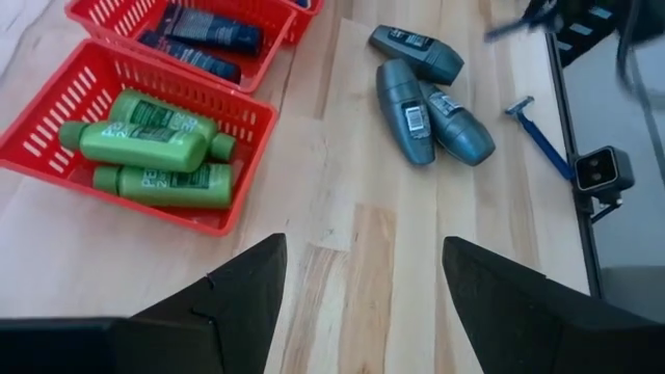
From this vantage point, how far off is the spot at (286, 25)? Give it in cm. I'd say 31.2 centimeters.
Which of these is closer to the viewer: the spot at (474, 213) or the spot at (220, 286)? Looks like the spot at (220, 286).
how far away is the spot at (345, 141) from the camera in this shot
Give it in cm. 35.3 centimeters or so.
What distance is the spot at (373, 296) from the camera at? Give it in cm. It's 30.1 centimeters away.
